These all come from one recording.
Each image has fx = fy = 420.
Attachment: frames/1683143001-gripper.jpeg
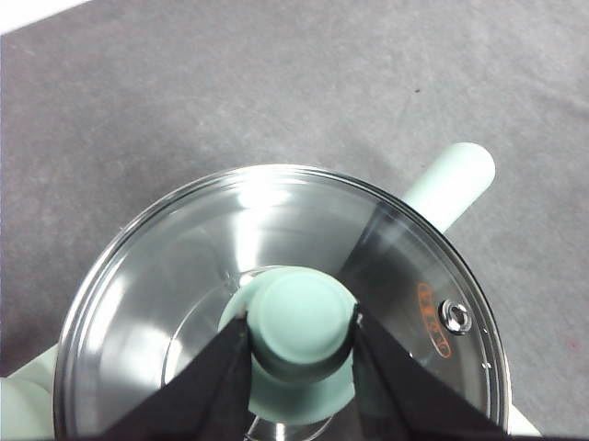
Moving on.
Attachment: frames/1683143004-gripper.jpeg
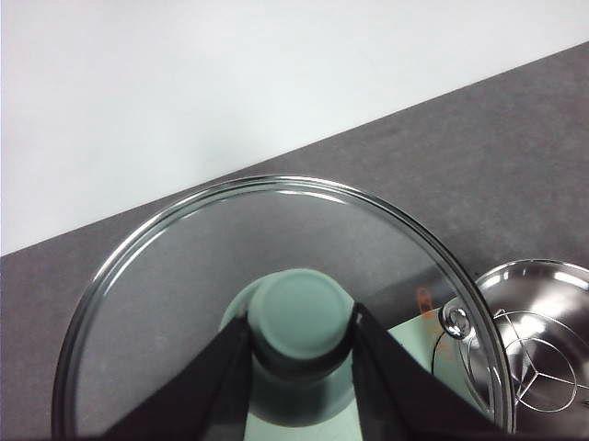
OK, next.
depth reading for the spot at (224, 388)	86 mm
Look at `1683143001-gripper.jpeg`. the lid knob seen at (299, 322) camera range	108 mm
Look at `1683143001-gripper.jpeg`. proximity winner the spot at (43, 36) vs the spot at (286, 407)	the spot at (286, 407)
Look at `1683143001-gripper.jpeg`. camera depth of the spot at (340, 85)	406 mm
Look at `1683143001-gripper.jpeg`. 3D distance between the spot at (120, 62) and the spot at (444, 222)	329 mm
